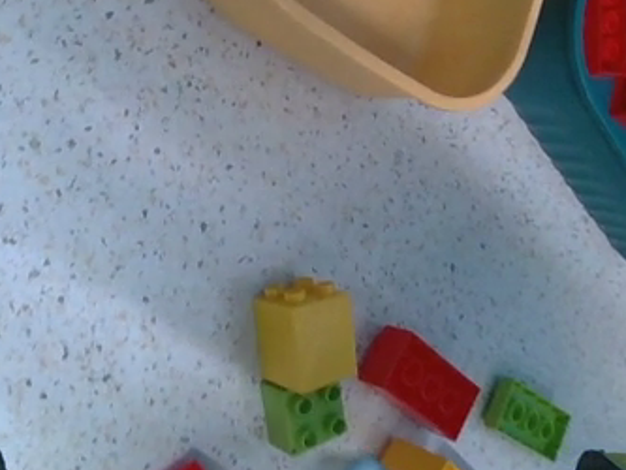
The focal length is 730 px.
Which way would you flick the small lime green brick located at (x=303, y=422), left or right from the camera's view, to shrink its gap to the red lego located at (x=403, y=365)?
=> right
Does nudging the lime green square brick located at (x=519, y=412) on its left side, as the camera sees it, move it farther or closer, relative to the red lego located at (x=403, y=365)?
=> farther
